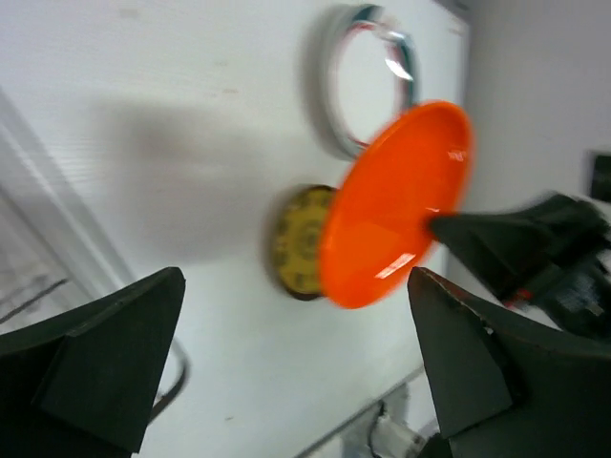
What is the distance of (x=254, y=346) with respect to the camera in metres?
0.453

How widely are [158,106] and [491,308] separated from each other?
1.058 ft

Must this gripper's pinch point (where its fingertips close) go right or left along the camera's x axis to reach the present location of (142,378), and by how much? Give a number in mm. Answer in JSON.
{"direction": "left", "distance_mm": 45}

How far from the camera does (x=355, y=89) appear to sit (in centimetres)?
50.3

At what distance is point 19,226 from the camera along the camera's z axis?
10.61 inches

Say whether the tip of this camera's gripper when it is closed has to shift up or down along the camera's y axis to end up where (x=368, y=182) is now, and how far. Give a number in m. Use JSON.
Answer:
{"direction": "up", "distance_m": 0.050}

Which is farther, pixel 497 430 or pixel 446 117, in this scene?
pixel 446 117

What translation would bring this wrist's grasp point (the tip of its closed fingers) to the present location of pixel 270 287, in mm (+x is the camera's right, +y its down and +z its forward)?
(-40, 49, 308)

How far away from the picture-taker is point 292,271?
469mm

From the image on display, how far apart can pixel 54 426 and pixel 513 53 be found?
0.858m

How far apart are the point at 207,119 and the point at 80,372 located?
1.046 feet

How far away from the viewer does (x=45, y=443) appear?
0.247 feet

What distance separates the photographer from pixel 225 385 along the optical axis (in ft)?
1.411

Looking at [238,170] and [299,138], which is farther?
[299,138]

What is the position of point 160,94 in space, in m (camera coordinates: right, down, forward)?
(-0.130, -0.123, 0.328)

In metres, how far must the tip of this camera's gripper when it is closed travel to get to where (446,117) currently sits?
0.162

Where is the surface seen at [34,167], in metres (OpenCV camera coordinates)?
(-0.201, -0.049, 0.271)

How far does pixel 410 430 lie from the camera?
64.2cm

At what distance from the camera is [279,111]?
16.77 inches

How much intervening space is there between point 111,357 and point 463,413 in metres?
0.093

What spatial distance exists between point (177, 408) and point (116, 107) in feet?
0.986

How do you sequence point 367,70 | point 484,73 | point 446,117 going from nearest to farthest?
point 446,117, point 367,70, point 484,73

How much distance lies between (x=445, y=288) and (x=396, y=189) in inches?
6.50

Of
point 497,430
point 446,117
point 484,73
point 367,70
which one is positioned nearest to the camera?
point 497,430

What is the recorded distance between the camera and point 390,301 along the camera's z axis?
0.670 m

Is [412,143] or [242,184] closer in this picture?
[412,143]

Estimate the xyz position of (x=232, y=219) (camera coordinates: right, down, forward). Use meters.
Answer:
(-0.082, -0.015, 0.403)
